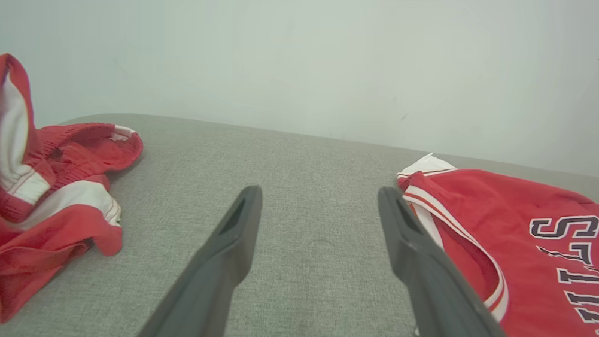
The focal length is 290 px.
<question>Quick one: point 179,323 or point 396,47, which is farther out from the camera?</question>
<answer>Probably point 396,47.</answer>
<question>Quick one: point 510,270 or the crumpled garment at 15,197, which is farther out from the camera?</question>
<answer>Probably point 510,270.</answer>
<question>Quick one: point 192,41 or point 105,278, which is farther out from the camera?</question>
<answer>Probably point 192,41.</answer>
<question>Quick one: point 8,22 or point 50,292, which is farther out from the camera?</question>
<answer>Probably point 8,22.</answer>
